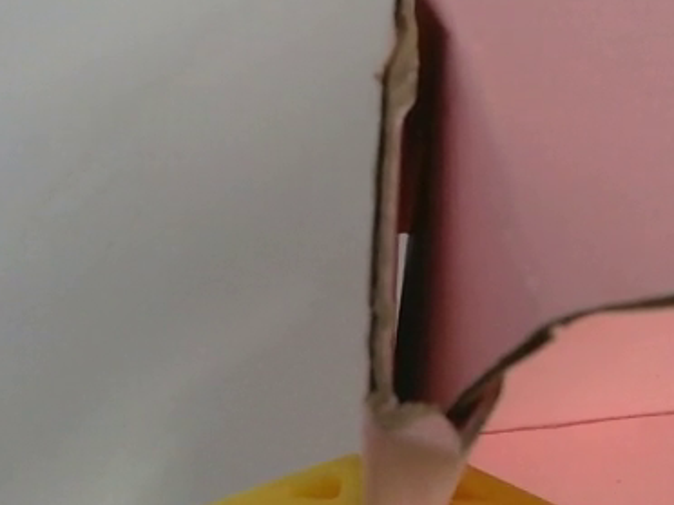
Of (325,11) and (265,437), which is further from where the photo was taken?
(325,11)

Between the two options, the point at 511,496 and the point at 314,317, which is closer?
the point at 511,496

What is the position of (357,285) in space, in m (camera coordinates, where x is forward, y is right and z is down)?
(0.250, 0.008, 0.011)

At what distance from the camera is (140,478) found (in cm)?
24.5

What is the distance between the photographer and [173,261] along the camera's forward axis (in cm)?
26.0

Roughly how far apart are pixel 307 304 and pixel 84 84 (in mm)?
123

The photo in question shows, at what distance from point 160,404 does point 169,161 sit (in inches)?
3.45

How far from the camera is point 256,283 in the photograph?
25.5cm

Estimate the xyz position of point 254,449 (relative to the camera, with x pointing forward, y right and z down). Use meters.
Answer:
(0.243, -0.027, 0.066)

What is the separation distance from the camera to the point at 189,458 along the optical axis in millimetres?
245

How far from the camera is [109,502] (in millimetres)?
244

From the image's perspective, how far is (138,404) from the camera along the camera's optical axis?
0.250 metres

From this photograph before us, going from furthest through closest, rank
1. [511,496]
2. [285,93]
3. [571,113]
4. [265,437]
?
[285,93]
[265,437]
[511,496]
[571,113]

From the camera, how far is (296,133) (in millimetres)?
266

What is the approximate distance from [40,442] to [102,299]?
0.170 feet

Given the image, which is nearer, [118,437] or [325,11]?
[118,437]

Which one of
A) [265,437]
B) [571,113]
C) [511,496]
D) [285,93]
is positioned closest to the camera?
[571,113]

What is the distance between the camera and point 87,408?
0.825ft

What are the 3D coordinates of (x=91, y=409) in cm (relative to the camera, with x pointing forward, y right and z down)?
(25.1, -8.4, 5.4)

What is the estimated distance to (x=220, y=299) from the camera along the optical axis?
25.5 cm

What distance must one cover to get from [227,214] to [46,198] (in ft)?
0.224

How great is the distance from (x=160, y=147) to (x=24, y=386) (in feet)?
0.316

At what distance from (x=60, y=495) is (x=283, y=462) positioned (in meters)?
0.075
